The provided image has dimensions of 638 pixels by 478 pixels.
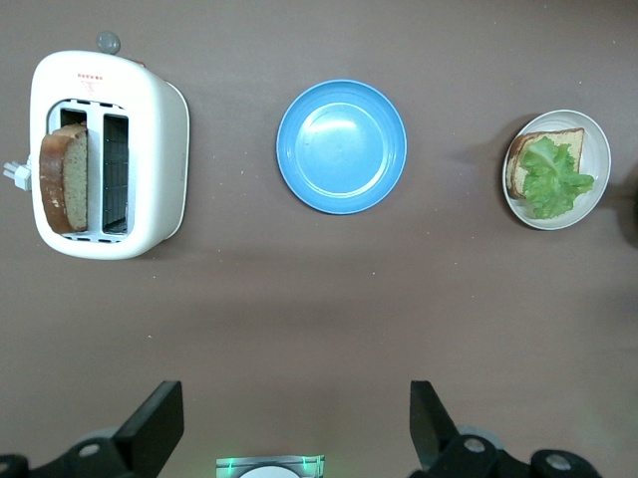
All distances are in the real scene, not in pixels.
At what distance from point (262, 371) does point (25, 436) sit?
0.397 metres

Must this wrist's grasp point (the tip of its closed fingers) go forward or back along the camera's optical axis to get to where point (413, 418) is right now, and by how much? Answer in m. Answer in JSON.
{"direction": "back", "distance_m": 0.019}

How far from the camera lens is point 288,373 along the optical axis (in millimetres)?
673

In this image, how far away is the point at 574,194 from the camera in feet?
2.095

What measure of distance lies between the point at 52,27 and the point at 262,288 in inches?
18.34

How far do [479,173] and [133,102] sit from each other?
526 millimetres

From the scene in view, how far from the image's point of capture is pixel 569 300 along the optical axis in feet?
2.380

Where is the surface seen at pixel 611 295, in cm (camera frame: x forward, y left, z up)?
(73.7, -55.6, -10.0)

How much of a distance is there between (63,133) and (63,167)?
39 mm

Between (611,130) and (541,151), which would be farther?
(611,130)

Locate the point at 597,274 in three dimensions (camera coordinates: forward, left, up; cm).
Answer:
(72.3, -51.9, -5.9)

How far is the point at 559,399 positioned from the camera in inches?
30.33

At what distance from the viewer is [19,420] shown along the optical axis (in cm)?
62.2

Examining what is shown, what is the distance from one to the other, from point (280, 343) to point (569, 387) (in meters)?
0.590

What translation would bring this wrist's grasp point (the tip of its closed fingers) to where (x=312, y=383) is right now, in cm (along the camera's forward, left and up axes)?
(51.9, 0.8, -18.7)

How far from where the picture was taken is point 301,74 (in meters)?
0.574

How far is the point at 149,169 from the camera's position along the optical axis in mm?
423

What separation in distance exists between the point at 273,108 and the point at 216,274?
0.897ft

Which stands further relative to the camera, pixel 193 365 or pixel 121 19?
pixel 193 365

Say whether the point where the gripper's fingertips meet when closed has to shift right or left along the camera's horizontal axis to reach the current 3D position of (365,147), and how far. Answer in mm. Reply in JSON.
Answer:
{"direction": "right", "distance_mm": 77}

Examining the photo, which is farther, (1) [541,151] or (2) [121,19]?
(1) [541,151]

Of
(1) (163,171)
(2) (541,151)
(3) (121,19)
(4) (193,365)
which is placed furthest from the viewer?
(4) (193,365)

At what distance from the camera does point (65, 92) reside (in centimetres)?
39.2

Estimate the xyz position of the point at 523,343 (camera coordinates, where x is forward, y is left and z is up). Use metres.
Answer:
(0.730, -0.383, -0.190)

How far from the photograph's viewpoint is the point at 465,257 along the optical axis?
0.676 meters

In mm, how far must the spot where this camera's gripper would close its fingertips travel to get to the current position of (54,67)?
417

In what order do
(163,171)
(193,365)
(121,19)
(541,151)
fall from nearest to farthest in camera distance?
(163,171)
(121,19)
(541,151)
(193,365)
